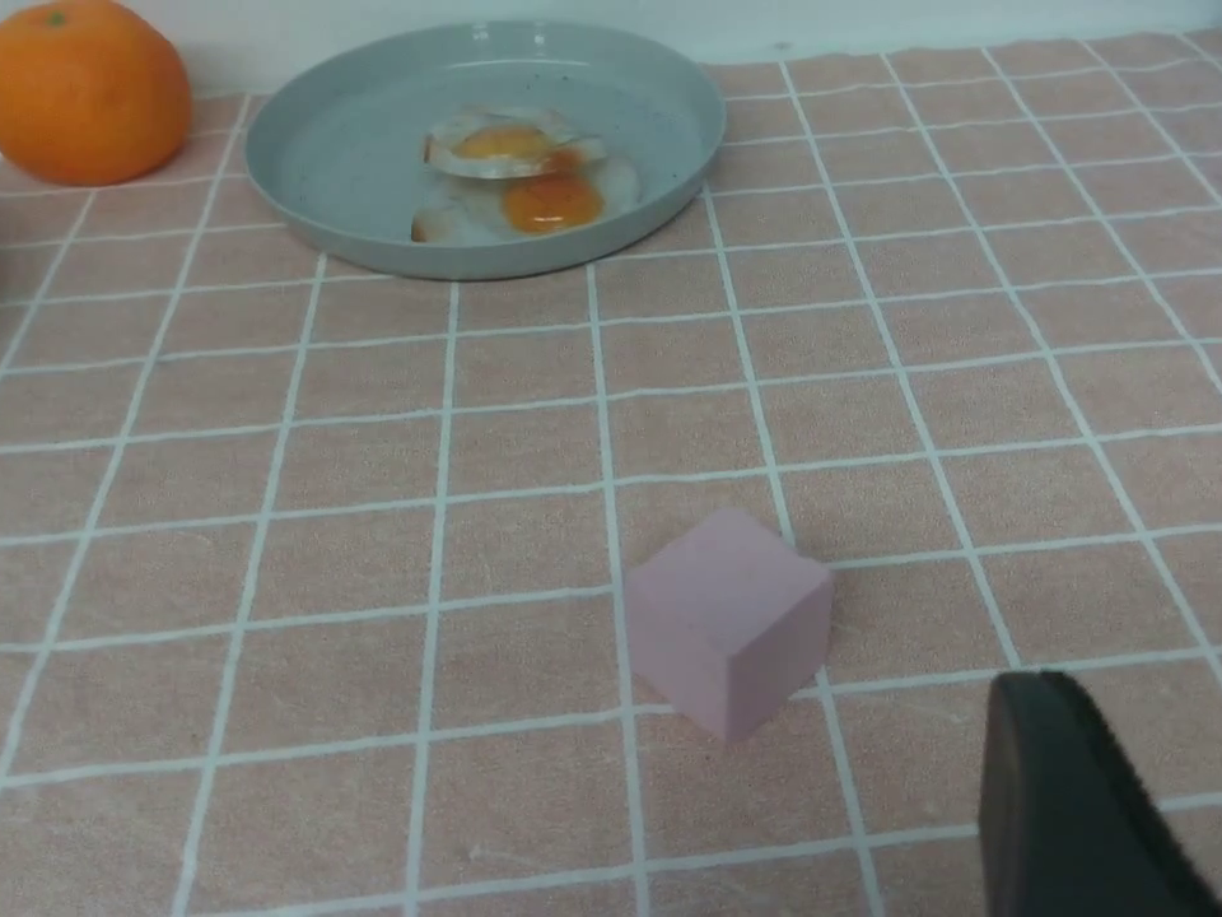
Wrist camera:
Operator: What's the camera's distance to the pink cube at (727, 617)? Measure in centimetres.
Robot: 25.2 centimetres
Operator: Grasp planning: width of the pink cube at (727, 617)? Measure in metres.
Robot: 0.048 metres
